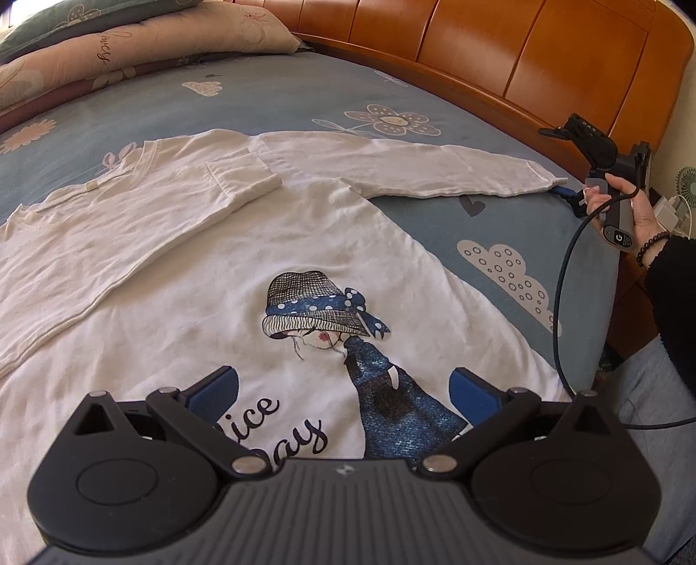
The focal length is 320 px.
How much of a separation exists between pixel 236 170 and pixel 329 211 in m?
0.099

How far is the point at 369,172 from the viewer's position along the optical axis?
0.340 metres

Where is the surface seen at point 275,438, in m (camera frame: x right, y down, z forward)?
(-0.036, 0.076, 0.156)

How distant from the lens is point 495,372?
0.692 feet

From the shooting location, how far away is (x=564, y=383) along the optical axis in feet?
0.703

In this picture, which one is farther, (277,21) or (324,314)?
(277,21)

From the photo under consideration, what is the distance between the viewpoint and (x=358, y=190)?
0.304 meters

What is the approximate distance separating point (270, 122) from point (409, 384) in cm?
39.4

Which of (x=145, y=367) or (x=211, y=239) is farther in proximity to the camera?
(x=211, y=239)

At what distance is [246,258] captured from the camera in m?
0.231

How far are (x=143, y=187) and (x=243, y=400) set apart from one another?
9.62 inches

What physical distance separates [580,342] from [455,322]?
152 mm

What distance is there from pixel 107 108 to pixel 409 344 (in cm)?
64.6

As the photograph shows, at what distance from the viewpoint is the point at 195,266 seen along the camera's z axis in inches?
8.61

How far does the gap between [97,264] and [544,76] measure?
33.37 inches

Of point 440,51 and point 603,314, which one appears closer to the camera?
point 603,314

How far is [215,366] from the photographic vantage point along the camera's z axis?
0.575 feet

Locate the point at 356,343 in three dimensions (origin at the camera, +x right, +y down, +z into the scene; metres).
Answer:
(0.007, 0.031, 0.206)

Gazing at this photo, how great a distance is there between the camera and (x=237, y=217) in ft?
0.840

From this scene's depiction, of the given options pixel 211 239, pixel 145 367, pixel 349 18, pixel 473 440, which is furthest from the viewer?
pixel 349 18

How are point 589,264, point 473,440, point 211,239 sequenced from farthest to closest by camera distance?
point 589,264
point 211,239
point 473,440

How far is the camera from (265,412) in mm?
165

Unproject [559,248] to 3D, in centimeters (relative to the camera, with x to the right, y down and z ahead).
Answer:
(27.3, -5.8, 34.3)
